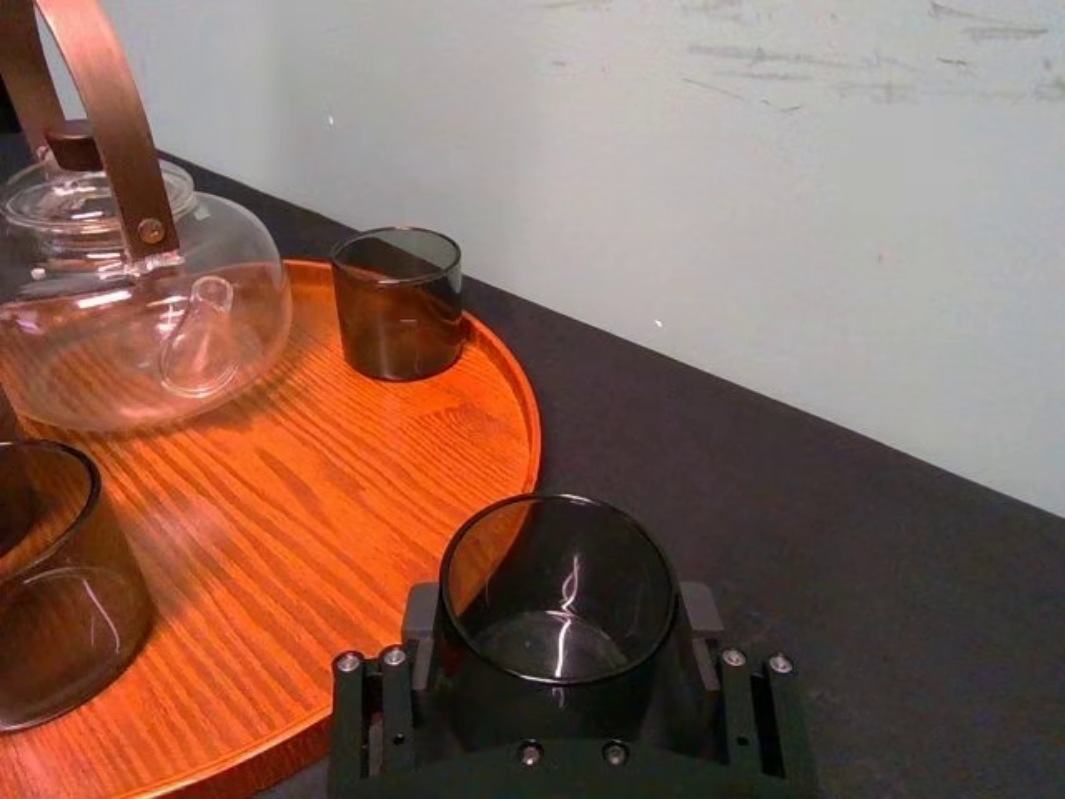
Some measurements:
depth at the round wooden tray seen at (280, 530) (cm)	26
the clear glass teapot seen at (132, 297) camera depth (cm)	26
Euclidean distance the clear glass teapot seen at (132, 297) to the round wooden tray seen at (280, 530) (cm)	11
